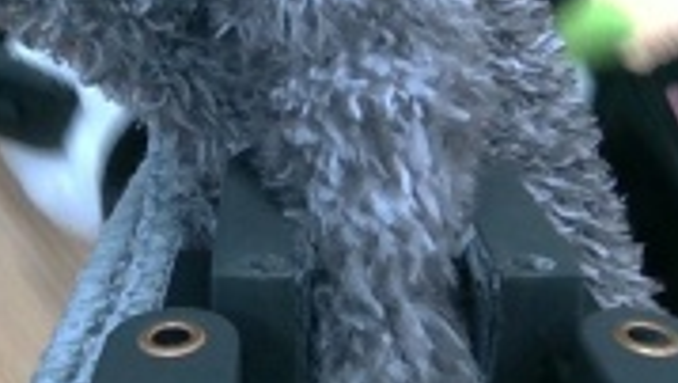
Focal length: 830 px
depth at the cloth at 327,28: 8.6 centimetres
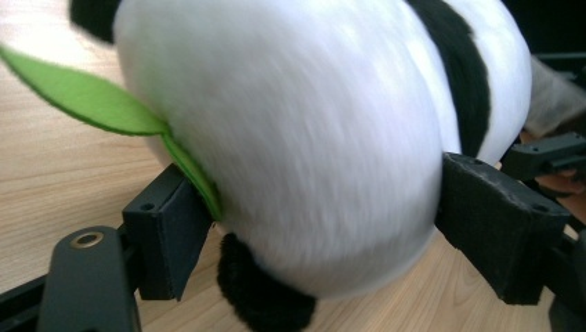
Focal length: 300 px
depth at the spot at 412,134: 8.7 centimetres
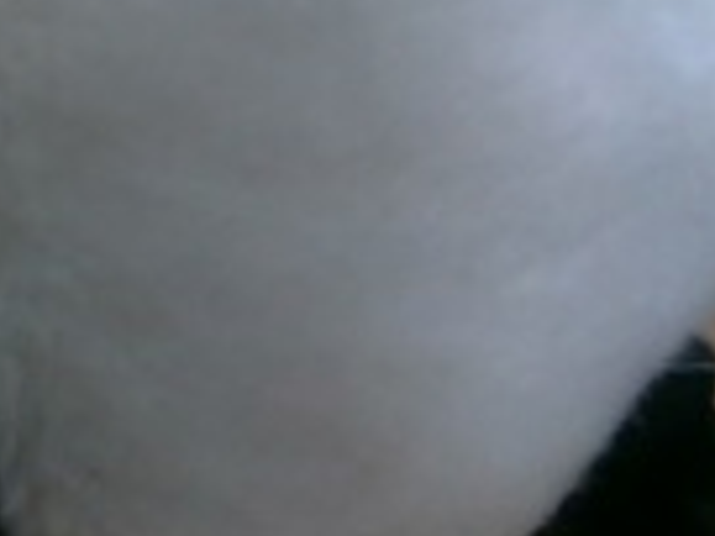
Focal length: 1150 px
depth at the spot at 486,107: 7.0 centimetres
